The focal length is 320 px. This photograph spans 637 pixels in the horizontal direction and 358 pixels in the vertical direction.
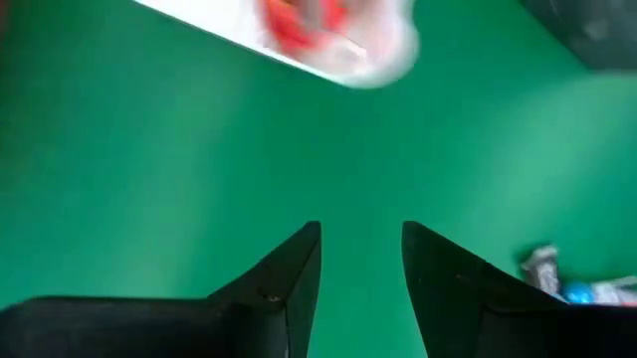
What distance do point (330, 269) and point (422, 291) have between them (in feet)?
0.472

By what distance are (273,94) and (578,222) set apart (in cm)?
25.5

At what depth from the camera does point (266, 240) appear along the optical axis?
0.692ft

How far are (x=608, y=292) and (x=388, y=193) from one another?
216 millimetres

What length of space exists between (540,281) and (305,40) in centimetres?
25.1

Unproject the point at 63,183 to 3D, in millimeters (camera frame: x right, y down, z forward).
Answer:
(-146, 1, 181)

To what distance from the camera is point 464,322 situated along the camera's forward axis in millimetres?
65

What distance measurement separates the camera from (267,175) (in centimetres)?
20.1

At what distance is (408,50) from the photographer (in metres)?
0.198

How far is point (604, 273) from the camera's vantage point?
271 mm

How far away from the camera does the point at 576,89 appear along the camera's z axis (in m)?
0.224

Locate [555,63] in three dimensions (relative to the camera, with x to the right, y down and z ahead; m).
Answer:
(0.159, -0.081, 0.216)

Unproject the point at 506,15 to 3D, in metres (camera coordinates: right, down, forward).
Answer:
(0.117, -0.106, 0.202)

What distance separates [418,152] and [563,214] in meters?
0.136

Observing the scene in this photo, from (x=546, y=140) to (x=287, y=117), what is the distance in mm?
186

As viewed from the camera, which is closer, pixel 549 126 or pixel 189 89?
pixel 189 89

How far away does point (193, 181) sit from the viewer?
19.4 cm

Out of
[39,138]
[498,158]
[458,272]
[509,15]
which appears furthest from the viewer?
[498,158]

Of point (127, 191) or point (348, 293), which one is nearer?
point (127, 191)

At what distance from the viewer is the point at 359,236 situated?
8.76 inches

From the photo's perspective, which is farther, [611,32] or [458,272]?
[611,32]

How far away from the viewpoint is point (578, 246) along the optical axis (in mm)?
259

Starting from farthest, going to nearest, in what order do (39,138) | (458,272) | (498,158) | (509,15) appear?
(498,158) > (509,15) > (39,138) > (458,272)
